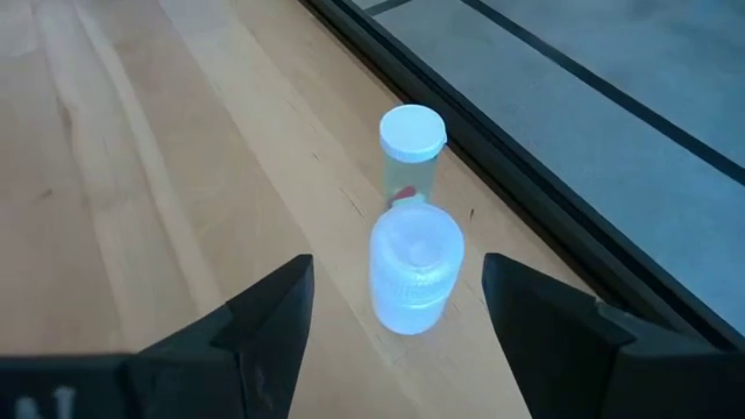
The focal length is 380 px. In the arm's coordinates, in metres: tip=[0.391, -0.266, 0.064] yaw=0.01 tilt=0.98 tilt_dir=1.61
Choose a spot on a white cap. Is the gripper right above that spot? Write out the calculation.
White cap: at (412, 126)
Going straight down, the gripper lands at: (405, 303)
Offset right in the picture ≈ 0.006 m
Offset up in the picture ≈ 0.068 m
Picture right, in the arm's axes = (cos(yaw), sin(yaw)) = (cos(0.01), sin(0.01)) = (1.000, 0.010)
Picture up, in the arm's axes = (-sin(yaw), cos(yaw)) = (-0.010, 1.000)
Move = offset right × picture right + offset up × picture up = 0.006 × (1.000, 0.010) + 0.068 × (-0.010, 1.000) = (0.005, 0.068) m
New position = tip + move = (0.391, -0.266) + (0.005, 0.068) = (0.396, -0.198) m
Distance to move = √(0.005² + 0.068²) = 0.068 m
Lined up (within 0.02 m)? 0.068 ≥ 0.02, so no
